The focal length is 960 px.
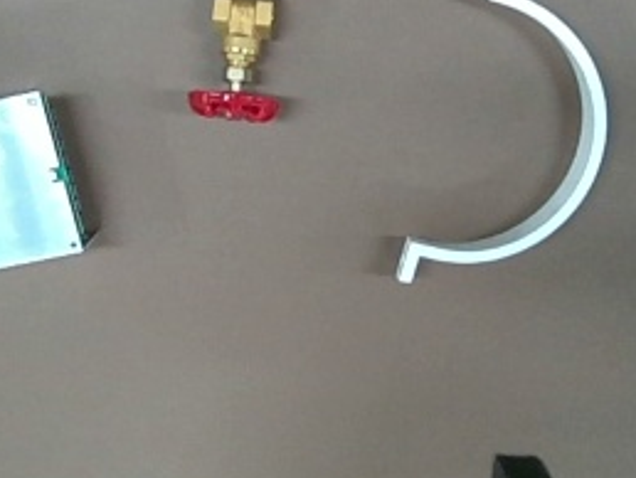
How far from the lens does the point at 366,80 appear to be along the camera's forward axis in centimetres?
56.5

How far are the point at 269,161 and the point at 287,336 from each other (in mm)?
114

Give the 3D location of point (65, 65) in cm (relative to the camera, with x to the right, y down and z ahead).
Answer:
(-15.3, -10.5, 56.3)

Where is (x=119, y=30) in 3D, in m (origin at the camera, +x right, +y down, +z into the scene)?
(-0.119, -0.125, 0.557)

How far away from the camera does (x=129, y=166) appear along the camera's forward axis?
1.911 feet

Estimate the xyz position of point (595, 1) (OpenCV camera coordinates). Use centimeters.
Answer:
(16.0, -13.8, 55.0)

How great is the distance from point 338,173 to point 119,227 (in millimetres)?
141

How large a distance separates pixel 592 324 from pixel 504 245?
8.7 centimetres

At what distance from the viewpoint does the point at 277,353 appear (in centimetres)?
61.9

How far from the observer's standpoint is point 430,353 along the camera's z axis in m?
0.618

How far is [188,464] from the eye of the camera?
64.3 cm

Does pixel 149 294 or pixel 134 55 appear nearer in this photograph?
pixel 134 55

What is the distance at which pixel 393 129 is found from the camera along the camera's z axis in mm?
574

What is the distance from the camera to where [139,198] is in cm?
58.9

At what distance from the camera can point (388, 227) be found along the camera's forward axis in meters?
0.593

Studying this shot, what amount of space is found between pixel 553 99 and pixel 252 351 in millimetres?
243

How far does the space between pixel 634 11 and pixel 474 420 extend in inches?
10.74

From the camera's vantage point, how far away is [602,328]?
2.008 ft

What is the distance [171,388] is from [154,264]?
84 mm

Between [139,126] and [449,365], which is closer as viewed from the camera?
[139,126]

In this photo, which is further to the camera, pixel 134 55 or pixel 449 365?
pixel 449 365
